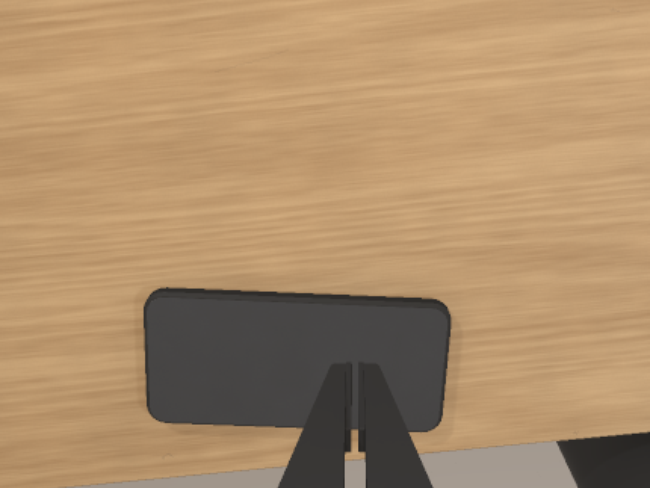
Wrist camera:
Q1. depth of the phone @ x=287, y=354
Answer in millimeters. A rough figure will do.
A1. 324 millimetres.

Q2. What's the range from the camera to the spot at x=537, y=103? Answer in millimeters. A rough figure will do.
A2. 288 millimetres.

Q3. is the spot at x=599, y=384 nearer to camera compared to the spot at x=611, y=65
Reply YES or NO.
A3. NO.

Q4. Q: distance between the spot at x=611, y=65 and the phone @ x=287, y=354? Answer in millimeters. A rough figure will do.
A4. 193 millimetres.

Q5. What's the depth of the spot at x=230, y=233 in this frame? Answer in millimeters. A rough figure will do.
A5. 313 millimetres.

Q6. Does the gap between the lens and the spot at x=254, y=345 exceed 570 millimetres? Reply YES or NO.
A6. NO.

